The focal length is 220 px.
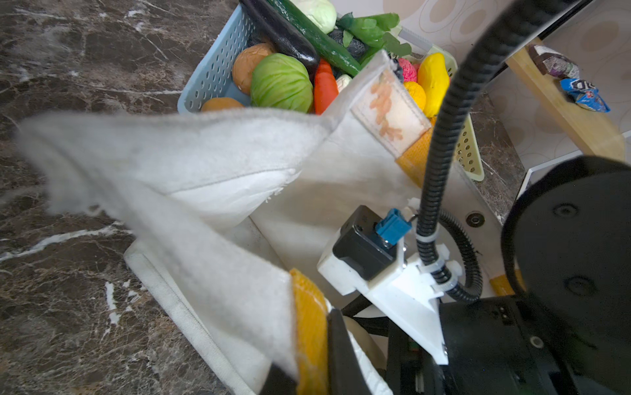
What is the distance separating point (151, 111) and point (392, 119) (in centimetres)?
31.4

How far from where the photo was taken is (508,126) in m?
0.65

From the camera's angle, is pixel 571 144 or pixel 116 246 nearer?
pixel 116 246

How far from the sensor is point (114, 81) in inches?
11.40

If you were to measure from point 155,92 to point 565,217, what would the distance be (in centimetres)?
40.9

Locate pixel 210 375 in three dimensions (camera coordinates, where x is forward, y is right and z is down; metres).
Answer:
(0.227, -0.106, 0.171)

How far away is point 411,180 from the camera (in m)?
0.16

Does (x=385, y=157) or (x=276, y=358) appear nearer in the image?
(x=276, y=358)

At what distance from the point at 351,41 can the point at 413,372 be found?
0.42 meters

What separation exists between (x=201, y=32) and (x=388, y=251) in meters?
0.44

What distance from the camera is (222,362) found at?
226 mm

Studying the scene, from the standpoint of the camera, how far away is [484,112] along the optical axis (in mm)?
627

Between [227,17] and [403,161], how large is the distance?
0.43m

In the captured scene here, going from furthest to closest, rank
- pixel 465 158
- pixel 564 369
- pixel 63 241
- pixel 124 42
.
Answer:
pixel 465 158, pixel 124 42, pixel 63 241, pixel 564 369

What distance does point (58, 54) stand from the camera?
0.907 feet

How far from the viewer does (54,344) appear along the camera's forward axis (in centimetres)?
19.6

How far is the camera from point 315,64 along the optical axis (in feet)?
1.07

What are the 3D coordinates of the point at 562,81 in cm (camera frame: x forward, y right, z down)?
(40.7, 46.1, -20.1)

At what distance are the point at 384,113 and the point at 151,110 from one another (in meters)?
0.31

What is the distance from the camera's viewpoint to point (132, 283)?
229 mm

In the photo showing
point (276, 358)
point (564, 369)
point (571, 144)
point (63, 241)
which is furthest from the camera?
point (571, 144)

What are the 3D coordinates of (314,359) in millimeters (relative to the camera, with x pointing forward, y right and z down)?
(67, 0, 46)

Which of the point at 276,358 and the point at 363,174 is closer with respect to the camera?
the point at 276,358
